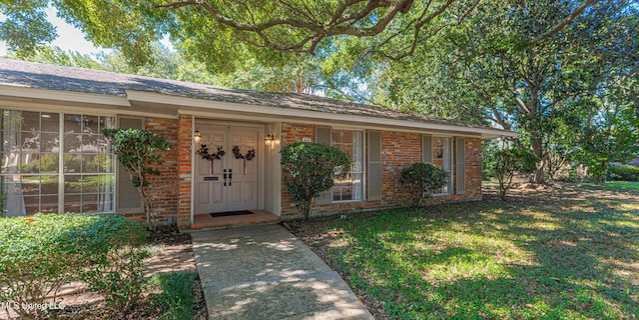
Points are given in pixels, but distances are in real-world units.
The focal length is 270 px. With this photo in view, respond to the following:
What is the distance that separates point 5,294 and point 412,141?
325 inches

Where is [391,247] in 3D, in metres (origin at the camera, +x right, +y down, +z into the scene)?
(1.22, 1.48, 4.53)

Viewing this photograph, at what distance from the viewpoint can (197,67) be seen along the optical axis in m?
19.8

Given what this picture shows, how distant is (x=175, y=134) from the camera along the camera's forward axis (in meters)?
5.87

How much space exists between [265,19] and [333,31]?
264 centimetres

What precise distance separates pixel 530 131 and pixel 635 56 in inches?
167

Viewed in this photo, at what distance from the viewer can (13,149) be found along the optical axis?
15.3 ft

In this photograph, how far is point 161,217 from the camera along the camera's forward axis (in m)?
5.71

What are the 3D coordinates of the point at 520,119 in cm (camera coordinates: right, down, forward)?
(909, -183, 1211)

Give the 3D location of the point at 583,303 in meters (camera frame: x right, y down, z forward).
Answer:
(2.81, 1.52, 2.85)

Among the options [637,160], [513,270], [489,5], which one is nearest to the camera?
[513,270]

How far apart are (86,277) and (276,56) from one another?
818 centimetres

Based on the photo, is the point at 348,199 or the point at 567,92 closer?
the point at 348,199

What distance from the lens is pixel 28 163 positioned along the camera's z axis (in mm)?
4762

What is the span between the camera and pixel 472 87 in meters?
12.2

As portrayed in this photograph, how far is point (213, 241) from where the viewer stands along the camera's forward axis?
4812mm

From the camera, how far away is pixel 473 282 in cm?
328

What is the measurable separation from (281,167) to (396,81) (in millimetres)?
9080

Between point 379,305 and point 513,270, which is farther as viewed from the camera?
point 513,270

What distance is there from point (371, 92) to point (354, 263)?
1979 cm

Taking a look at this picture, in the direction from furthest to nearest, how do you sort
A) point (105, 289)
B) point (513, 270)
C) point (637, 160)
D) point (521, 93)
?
point (637, 160), point (521, 93), point (513, 270), point (105, 289)

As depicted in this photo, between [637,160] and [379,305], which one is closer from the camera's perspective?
[379,305]

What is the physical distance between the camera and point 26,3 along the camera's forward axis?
7.14 metres
